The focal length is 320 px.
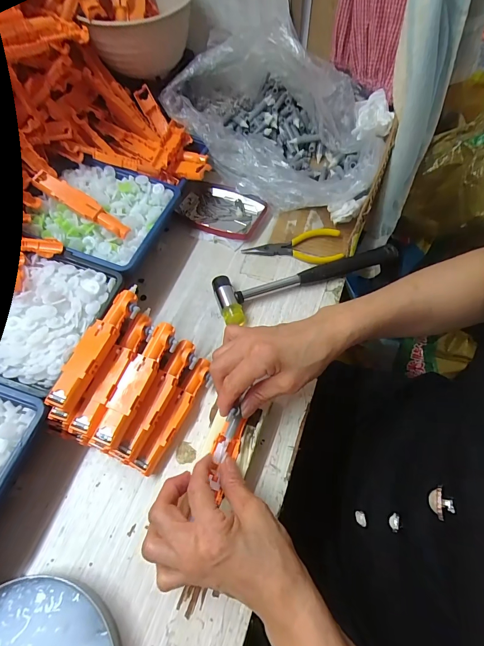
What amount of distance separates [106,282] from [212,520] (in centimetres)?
24.9

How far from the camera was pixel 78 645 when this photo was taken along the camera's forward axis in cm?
23.5

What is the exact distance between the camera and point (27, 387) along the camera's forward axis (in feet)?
0.95

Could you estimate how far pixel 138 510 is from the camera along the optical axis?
0.29 metres

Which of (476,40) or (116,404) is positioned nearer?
(116,404)

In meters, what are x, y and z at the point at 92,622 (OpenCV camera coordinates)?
(-0.114, 0.228, 0.246)

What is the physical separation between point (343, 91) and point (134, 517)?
57.7 cm

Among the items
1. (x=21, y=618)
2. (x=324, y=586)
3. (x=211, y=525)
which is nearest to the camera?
(x=211, y=525)

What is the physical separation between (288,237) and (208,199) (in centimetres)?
13.9

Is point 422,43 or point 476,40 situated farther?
point 476,40

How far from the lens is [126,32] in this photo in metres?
0.40

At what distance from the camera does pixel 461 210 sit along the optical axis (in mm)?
702

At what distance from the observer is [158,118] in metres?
0.47

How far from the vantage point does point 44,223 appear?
14.78 inches

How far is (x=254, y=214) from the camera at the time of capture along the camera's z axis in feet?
1.50

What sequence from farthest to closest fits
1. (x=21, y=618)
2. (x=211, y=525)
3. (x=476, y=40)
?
1. (x=476, y=40)
2. (x=21, y=618)
3. (x=211, y=525)

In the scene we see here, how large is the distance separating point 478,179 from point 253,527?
823 millimetres

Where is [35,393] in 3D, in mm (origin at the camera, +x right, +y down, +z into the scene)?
(-184, 63, 289)

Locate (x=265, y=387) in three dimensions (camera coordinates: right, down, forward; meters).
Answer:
(0.020, 0.055, 0.275)

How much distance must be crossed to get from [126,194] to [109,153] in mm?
70

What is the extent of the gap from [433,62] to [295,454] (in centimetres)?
42.7

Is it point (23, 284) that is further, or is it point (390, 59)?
point (390, 59)

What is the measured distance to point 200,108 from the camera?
532 mm
